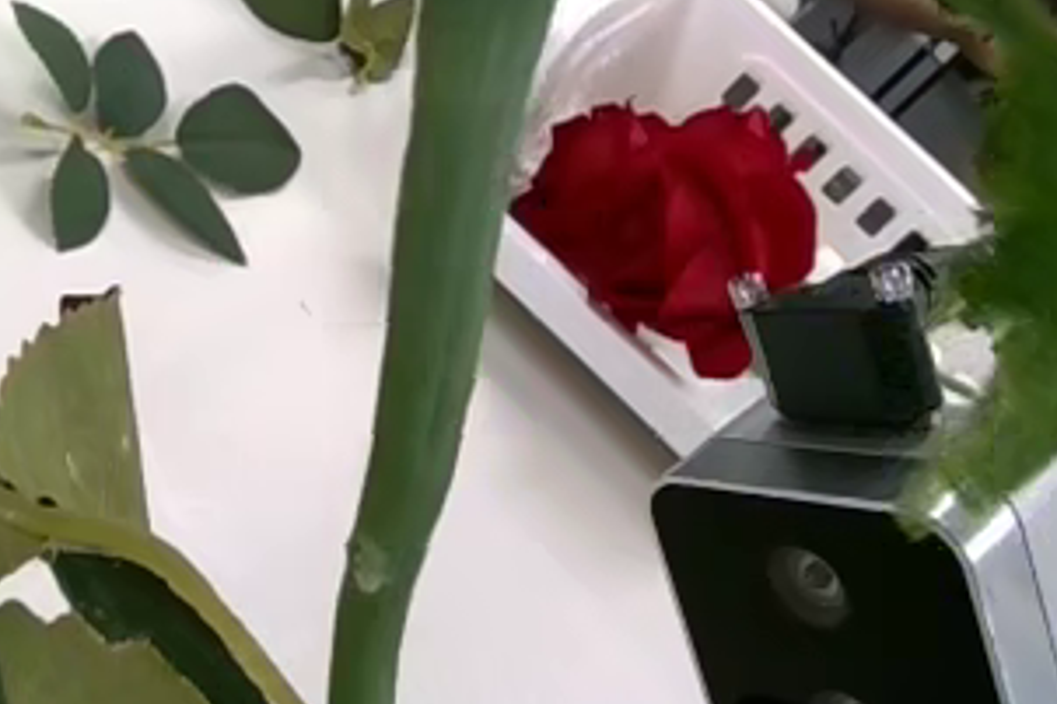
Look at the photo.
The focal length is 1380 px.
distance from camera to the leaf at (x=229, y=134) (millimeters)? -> Roughly 547 millimeters from the viewpoint.
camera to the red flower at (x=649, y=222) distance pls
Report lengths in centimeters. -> Approximately 55.2 centimeters.
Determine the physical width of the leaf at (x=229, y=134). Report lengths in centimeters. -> Around 4.7 centimeters, I'd say.
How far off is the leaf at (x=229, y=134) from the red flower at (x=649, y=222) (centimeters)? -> roughly 17.1 centimeters
